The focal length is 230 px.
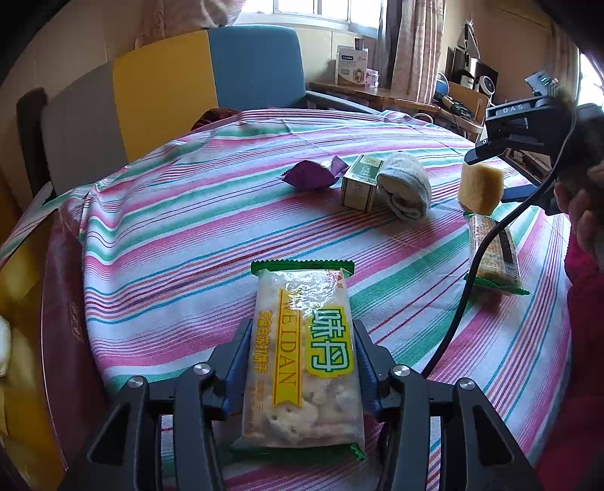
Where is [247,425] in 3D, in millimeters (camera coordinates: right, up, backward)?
(-20, -61, -71)

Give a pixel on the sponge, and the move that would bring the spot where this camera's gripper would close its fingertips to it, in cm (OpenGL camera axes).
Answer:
[481, 185], offset (19.6, 12.0, -5.3)

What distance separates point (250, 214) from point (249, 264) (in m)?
0.06

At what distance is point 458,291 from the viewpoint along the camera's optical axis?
5.68 inches

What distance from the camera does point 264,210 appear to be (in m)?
0.20

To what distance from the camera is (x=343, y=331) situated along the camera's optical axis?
100 mm

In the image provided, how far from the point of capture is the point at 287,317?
4.12 inches

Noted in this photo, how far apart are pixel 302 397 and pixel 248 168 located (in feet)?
0.84

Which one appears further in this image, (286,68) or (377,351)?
(286,68)

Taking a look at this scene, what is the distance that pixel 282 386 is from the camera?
8.3 cm

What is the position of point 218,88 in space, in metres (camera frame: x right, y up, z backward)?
(-0.297, 0.640, -0.626)

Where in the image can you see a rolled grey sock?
[406, 185]

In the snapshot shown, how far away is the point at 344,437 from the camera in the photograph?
0.07 m

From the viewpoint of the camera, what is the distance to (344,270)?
5.15 inches

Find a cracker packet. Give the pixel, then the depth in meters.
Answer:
(304, 355), 0.092 meters

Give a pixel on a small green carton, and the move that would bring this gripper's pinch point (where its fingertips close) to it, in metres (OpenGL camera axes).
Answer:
(361,183), offset (0.053, 0.105, -0.059)

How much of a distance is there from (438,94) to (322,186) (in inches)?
70.22

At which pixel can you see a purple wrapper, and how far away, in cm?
(313, 174), 21.0 cm

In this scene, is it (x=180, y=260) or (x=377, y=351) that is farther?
(x=180, y=260)

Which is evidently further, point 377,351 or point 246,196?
point 246,196

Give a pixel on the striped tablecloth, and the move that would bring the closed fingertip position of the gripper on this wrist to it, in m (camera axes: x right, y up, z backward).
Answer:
[170, 227], offset (-0.116, 0.068, -0.053)

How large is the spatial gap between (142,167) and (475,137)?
221.0 centimetres

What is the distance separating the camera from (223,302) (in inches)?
5.34
